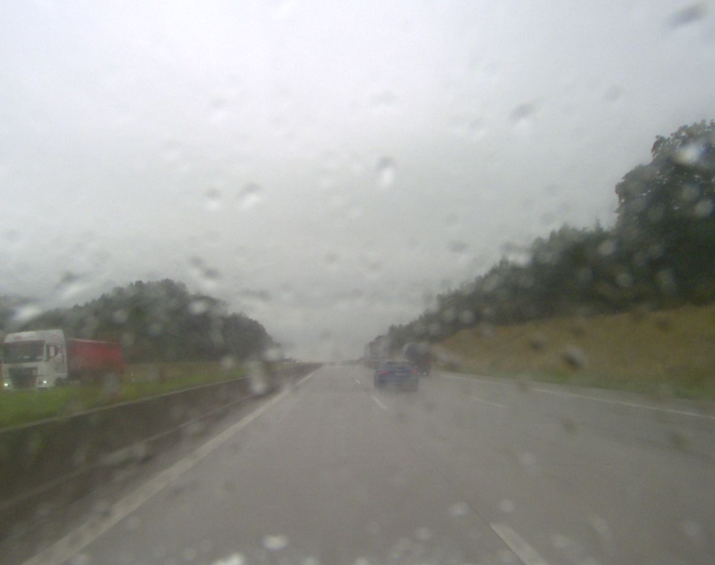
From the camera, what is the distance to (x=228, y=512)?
5.71 meters

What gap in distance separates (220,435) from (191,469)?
141 inches

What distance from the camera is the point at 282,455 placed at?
8.97 m

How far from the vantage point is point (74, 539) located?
16.0 feet

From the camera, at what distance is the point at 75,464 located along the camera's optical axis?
21.7ft

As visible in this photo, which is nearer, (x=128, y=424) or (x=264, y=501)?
(x=264, y=501)

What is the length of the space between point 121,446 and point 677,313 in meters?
40.1

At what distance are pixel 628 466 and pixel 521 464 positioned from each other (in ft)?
4.54

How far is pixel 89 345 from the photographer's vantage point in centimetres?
3620

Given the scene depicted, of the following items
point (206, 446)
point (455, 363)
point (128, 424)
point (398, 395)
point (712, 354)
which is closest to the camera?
point (128, 424)

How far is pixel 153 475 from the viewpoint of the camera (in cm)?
763

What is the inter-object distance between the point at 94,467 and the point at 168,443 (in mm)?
2923

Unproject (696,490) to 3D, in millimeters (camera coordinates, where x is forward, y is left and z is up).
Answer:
(6574, -3702, -2282)

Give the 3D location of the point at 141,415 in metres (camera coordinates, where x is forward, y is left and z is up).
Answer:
(9.12, 3.45, -2.10)

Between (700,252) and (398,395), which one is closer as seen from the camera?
(398,395)

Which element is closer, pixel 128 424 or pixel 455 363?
pixel 128 424

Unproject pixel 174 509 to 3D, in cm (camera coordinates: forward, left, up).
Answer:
(579, 188, -229)

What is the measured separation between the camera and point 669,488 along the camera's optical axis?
6786 millimetres

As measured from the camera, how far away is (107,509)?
5728mm

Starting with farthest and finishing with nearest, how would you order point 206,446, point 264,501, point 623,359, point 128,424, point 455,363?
point 455,363, point 623,359, point 206,446, point 128,424, point 264,501

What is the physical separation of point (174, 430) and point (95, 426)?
332 cm

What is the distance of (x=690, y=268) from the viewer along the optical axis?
219ft

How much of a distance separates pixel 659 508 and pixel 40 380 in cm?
3299
